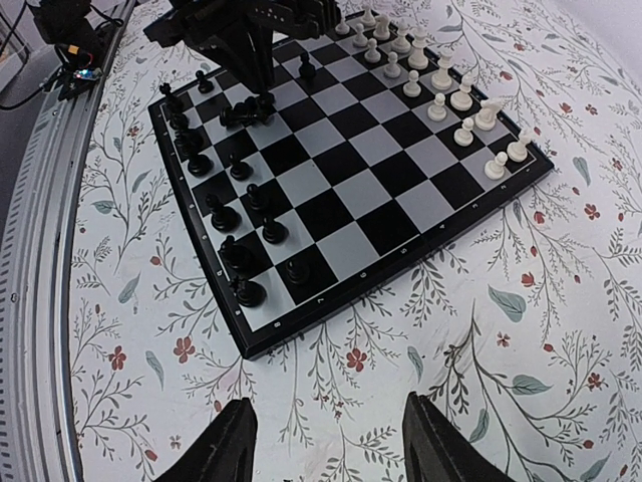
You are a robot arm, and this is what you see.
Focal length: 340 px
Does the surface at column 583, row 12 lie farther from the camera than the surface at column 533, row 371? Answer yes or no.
Yes.
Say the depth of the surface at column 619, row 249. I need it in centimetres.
21.7 cm.
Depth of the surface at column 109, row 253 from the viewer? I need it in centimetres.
26.5 cm.
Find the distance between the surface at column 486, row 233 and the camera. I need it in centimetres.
23.7 cm.
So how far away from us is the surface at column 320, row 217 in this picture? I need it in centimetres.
23.8 cm.
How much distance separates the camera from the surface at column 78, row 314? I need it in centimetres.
24.4 cm.
